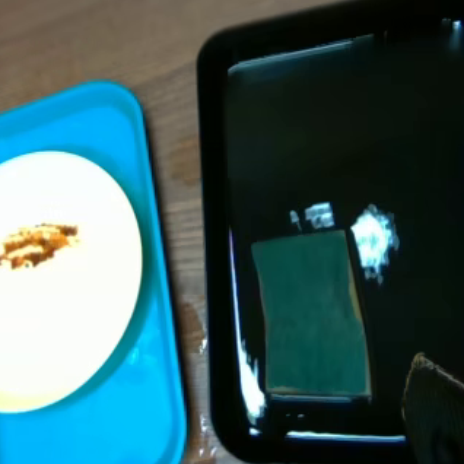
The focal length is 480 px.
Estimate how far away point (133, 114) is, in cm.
37.0
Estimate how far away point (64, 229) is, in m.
0.360
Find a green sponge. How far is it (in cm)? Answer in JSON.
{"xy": [312, 314], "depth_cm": 28.1}
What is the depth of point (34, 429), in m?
0.321
